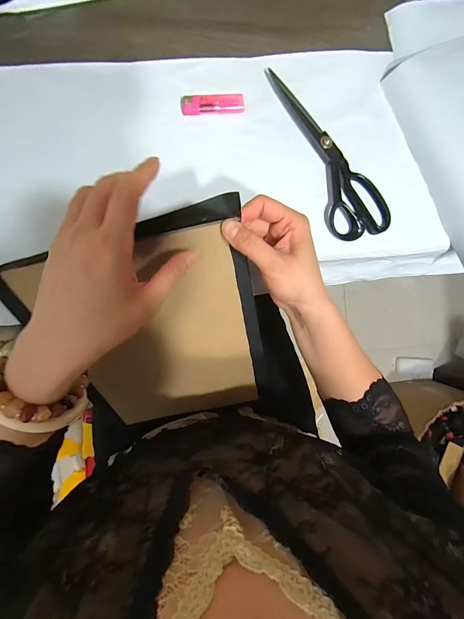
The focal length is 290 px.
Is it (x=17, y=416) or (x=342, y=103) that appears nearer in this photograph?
(x=17, y=416)

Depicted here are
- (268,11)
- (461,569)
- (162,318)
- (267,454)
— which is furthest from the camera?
(268,11)

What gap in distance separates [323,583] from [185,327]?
0.813ft

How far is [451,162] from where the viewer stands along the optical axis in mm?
397

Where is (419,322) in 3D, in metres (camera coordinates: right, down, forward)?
(0.728, 0.050, 1.128)

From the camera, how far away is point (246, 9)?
0.383m

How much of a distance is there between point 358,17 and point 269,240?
14.36 inches

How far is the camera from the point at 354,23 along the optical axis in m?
0.396

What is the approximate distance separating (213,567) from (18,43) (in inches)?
22.43

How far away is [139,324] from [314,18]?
1.559 feet

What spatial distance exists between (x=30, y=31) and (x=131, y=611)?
57.3 cm

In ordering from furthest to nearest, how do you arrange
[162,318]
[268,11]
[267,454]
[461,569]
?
1. [268,11]
2. [162,318]
3. [267,454]
4. [461,569]

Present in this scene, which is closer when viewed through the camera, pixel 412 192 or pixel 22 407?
pixel 22 407

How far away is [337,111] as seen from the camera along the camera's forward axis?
16.10 inches

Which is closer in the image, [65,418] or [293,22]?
[65,418]

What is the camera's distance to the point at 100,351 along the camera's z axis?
0.676 ft

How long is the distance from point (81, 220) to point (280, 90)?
32.4cm

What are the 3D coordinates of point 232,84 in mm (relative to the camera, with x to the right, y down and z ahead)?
(1, -282, 364)

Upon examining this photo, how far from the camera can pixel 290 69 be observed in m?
0.384

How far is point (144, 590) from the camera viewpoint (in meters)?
0.182

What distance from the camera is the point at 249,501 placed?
240 mm

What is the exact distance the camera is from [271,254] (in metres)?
0.259

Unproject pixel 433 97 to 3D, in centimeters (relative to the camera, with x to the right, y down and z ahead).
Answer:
(26.4, -27.8, 38.0)
